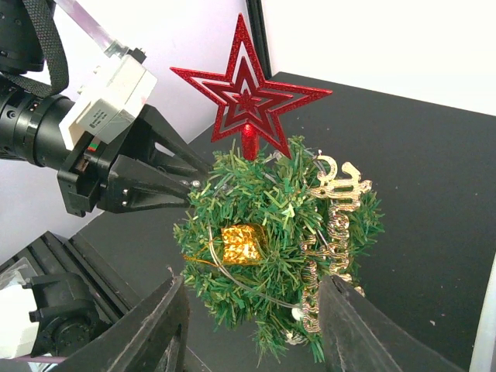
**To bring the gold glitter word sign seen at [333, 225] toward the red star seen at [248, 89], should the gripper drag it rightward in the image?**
No

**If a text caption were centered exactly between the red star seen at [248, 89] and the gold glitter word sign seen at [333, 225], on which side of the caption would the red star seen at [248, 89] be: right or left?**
Left

